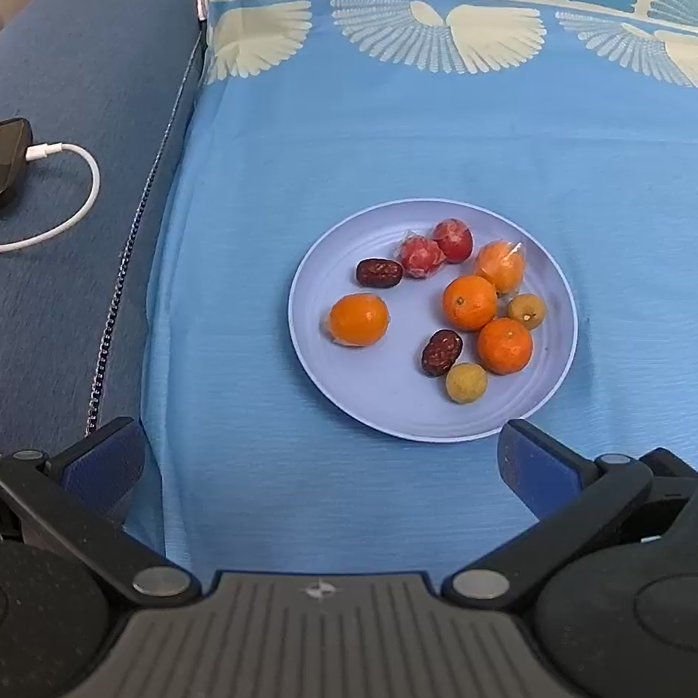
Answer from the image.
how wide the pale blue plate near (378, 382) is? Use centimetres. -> 19.5 cm
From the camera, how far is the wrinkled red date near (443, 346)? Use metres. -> It's 0.338 m away.
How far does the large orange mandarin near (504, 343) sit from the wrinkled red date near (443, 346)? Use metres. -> Around 0.039 m, point to point.
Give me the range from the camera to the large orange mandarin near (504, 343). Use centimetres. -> I'd estimate 32.9 cm.
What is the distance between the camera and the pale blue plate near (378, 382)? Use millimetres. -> Depth: 345 mm.
